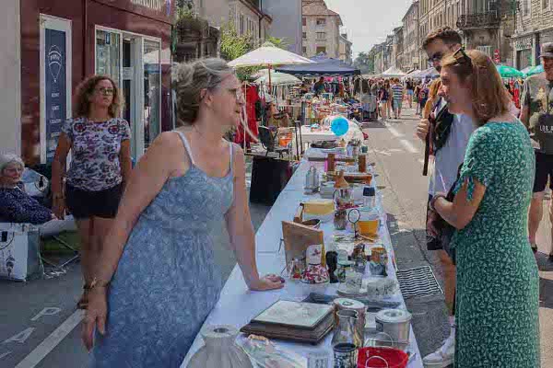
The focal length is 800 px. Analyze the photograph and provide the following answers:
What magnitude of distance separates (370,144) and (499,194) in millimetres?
19369

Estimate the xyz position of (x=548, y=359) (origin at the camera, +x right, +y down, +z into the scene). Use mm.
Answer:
(1720, 1109, 5059)

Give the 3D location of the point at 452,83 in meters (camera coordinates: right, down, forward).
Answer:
(0.76, -0.44, 3.46)

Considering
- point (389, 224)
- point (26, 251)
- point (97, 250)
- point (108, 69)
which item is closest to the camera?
point (97, 250)

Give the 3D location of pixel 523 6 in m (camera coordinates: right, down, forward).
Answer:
(14.05, -10.11, 45.66)

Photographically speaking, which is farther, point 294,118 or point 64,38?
point 294,118

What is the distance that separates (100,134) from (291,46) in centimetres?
6489

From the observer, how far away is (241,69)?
27.5m

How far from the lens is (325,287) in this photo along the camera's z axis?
12.2ft

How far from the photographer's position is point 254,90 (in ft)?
67.9

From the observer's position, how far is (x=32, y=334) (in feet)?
19.0

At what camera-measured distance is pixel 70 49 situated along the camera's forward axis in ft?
37.6

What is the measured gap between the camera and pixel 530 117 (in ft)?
25.1

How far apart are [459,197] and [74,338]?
3.43 meters

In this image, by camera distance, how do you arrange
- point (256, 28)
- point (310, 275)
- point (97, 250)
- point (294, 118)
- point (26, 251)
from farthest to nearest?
1. point (256, 28)
2. point (294, 118)
3. point (26, 251)
4. point (97, 250)
5. point (310, 275)

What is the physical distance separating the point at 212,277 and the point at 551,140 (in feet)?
16.9

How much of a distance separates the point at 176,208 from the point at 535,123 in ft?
17.9

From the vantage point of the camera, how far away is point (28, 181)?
8.43 m

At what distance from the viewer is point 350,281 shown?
366 centimetres

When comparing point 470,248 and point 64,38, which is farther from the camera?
point 64,38

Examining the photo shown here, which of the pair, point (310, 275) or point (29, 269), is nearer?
point (310, 275)

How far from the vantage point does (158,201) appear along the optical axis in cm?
296

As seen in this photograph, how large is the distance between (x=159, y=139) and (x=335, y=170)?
17.5ft
